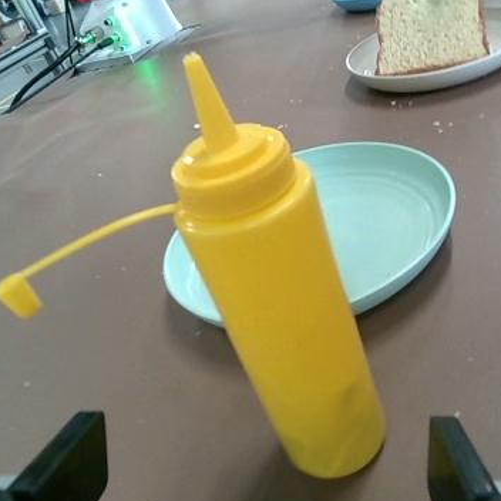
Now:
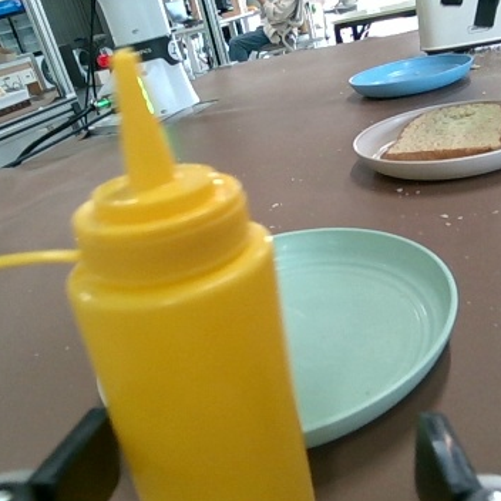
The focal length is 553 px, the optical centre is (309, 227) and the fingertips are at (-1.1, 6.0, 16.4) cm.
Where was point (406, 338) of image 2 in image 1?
[414, 229]
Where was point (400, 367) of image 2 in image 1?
[412, 253]
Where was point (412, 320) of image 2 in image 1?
[418, 215]
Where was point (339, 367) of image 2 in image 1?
[361, 257]
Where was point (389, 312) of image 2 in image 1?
[398, 210]
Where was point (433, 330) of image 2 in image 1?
[436, 222]
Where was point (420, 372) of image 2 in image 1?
[428, 255]
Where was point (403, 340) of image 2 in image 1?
[412, 232]
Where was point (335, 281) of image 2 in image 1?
[348, 189]
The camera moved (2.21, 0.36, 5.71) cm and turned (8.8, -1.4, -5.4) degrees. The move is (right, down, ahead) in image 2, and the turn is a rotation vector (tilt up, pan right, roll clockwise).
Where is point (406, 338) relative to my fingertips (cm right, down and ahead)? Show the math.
Match in image 1: (414, 229)
Lens distortion: small
Corrected for the turn = (414, 229) rotated by (-8.8, 1.4, 5.4) degrees = (425, 326)
Parallax in x = 425 − 406 = 19 px
Pixels from centre = 425 − 309 = 116 px
Depth = (focal length × move right − pixels from centre × move ahead) / parallax = (553 × 2.21 − 116 × 5.71) / 19 = (1222.13 − 662.36) / 19 = 559.77 / 19 = 29.5 cm
Right of the camera = (x − centre x) × depth / focal length = (406 − 309) × 29.5 / 553 = 5.2 cm
Down from the camera = (y − centre y) × depth / focal length = (338 − 227) × 29.5 / 553 = 5.9 cm
Offset = (right, down, depth) − fingertips = (5.2, 5.9, 29.5) − (-1.1, 6.0, 16.4) = (6.3, -0.1, 13.1) cm
Would the fingertips close on that exact spot? no
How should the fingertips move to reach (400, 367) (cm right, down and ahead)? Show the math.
Match in image 1: (412, 253)
Lens distortion: small
Corrected for the turn = (412, 253) rotated by (-8.8, 1.4, 5.4) degrees = (421, 350)
Parallax in x = 421 − 400 = 21 px
Pixels from centre = 421 − 309 = 112 px
Depth = (focal length × move right − pixels from centre × move ahead) / parallax = (553 × 2.21 − 112 × 5.71) / 21 = (1222.13 − 639.52) / 21 = 582.61 / 21 = 27.7 cm
Right of the camera = (x − centre x) × depth / focal length = (400 − 309) × 27.7 / 553 = 4.6 cm
Down from the camera = (y − centre y) × depth / focal length = (367 − 227) × 27.7 / 553 = 7.0 cm
Offset = (right, down, depth) − fingertips = (4.6, 7.0, 27.7) − (-1.1, 6.0, 16.4) = (5.7, 1.0, 11.3) cm
Would the fingertips close on that exact spot? no
